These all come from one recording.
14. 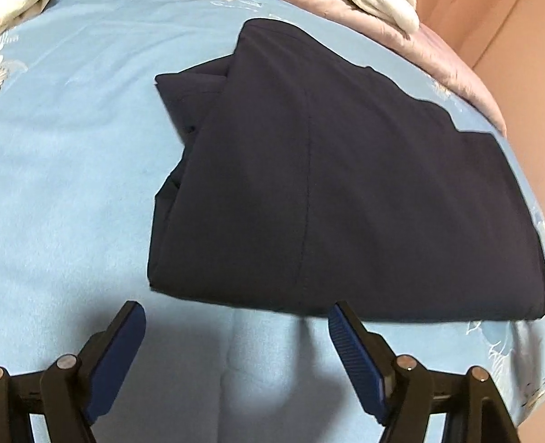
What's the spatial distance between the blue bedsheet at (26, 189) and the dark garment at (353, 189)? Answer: Around 19.5 cm.
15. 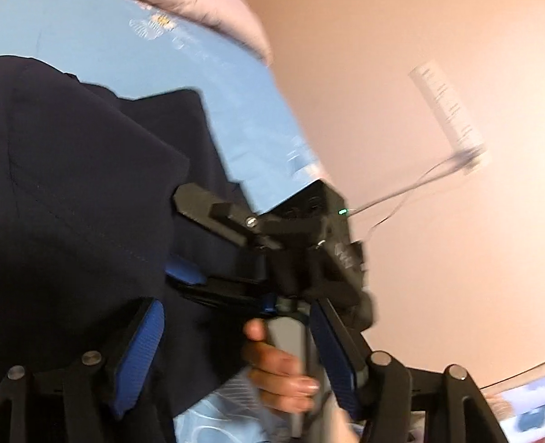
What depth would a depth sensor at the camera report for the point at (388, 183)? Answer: About 99.2 cm.
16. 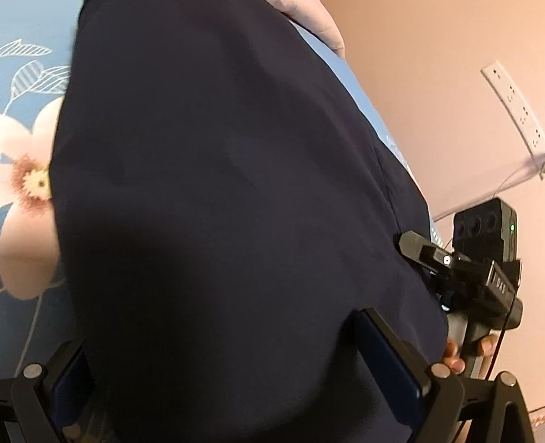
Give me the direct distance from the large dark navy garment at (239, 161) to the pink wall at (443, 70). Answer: I'd say 108.7 cm.
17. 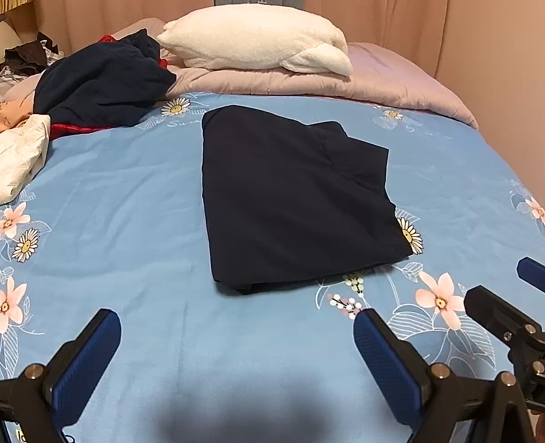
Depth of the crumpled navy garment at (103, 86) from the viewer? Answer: Looks like 51.7 cm.
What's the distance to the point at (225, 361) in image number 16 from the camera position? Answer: 8.8 cm or so.
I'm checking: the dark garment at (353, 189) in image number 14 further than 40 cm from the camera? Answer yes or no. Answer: No
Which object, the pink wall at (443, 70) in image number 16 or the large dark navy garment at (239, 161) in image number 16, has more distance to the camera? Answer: The pink wall lies farther out.
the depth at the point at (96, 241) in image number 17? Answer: Its depth is about 33.7 cm.
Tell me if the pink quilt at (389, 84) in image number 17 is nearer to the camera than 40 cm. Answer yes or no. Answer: No
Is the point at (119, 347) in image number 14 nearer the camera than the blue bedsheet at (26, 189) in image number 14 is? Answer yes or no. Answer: Yes
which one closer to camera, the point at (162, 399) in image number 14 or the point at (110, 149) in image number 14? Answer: The nearer one is the point at (162, 399) in image number 14.
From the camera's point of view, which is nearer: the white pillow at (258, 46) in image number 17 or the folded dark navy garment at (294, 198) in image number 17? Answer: The closer one is the folded dark navy garment.
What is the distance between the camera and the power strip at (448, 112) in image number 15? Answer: Approximately 82.6 cm.
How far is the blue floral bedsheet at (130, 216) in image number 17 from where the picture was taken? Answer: I'd say 37.5 cm.
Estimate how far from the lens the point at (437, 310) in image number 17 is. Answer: About 29.8 cm.
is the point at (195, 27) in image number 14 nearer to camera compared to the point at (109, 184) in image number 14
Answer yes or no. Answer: No
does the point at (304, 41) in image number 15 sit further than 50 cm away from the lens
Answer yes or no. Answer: Yes
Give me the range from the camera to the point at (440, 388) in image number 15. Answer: 6.4 cm.
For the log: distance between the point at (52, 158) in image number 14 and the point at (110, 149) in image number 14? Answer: It comes to 4.0 cm.
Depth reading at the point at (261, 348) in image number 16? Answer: I'd estimate 9.7 cm.
